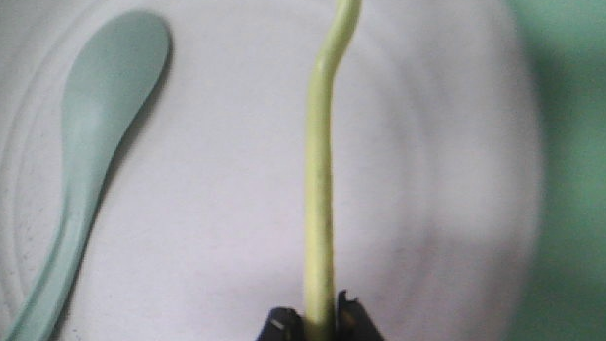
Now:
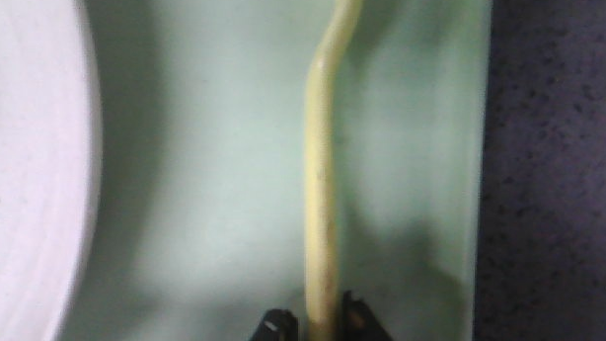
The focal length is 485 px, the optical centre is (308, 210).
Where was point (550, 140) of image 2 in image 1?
out of view
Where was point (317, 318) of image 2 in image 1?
moved
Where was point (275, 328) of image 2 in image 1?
on the gripper
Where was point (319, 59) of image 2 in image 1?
moved
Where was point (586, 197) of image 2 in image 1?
out of view
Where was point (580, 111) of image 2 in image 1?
out of view
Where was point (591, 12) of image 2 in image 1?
out of view
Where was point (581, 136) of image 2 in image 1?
out of view
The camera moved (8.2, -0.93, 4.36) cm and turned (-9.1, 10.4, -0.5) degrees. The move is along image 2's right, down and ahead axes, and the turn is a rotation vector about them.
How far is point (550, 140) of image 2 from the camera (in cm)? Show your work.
Same point in image 1: out of view, so can't triangulate
Estimated depth ≈ 12.7 cm
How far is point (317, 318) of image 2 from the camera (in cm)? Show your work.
Same point in image 1: it moved, so can't triangulate
Estimated depth ≈ 11.4 cm
